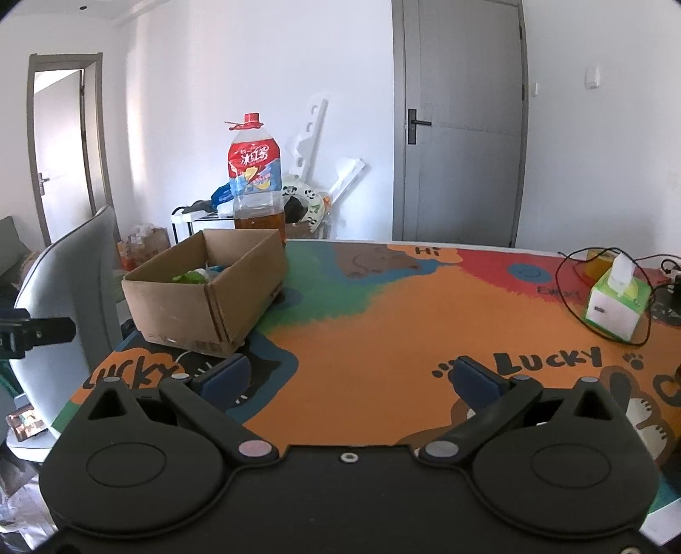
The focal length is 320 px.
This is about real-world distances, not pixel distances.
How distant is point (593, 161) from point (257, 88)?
201.3 cm

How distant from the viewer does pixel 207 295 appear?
310 millimetres

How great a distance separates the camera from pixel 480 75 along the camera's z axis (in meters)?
1.57

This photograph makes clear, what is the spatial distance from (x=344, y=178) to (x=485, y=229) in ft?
3.30

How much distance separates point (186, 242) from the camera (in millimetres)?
468

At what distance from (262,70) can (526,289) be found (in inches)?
82.51

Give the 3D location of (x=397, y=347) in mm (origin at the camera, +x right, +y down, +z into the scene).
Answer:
(59, 80, 384)

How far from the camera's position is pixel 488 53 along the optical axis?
4.870 ft

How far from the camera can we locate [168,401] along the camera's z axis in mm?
72

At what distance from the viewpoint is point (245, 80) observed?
1784 millimetres

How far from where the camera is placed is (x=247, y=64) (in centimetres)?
173.0

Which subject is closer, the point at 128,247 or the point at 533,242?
the point at 533,242

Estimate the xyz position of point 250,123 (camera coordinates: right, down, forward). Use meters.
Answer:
(-0.194, -0.311, 0.550)

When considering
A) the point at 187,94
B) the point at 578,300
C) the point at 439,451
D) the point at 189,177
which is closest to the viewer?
the point at 439,451

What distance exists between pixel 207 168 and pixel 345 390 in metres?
2.30

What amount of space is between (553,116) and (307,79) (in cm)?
150.2

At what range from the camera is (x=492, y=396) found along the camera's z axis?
0.09 m

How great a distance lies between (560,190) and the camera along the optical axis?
130.2 cm

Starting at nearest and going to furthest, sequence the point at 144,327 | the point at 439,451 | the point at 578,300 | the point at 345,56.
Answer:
the point at 439,451, the point at 144,327, the point at 578,300, the point at 345,56

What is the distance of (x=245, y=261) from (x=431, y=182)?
1.81 metres

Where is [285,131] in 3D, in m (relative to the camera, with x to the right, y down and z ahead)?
(-0.425, -1.004, 1.923)

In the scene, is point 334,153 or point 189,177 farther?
point 189,177

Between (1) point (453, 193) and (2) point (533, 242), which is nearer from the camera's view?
(2) point (533, 242)
